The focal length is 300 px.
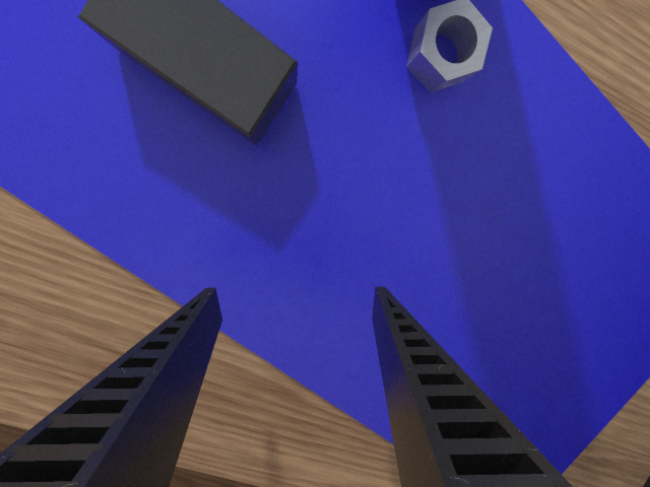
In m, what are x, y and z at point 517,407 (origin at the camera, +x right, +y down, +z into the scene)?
(0.128, 0.109, 0.197)

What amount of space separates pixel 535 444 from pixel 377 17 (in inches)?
11.16

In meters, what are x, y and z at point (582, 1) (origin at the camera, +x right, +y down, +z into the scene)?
(0.140, -0.131, 0.161)

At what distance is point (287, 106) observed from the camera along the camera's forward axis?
151 mm

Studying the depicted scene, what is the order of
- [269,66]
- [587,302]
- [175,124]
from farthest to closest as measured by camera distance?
[587,302] → [175,124] → [269,66]

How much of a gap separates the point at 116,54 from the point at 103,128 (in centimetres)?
3.5

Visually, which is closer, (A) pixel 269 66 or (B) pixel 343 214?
(A) pixel 269 66

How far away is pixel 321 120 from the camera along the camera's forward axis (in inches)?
6.07

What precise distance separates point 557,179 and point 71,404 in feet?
0.765

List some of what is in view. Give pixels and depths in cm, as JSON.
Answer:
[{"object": "block", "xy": [201, 57], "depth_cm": 11.9}, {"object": "nut", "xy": [463, 38], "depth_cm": 14.8}]

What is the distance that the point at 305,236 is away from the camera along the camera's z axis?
163 mm

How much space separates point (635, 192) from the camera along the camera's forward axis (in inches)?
7.13

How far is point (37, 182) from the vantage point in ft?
0.473

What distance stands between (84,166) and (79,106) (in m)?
0.028

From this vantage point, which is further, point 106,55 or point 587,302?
point 587,302

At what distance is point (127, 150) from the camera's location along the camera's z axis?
0.146 metres

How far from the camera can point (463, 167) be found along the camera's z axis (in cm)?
16.7

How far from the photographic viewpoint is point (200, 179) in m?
0.152
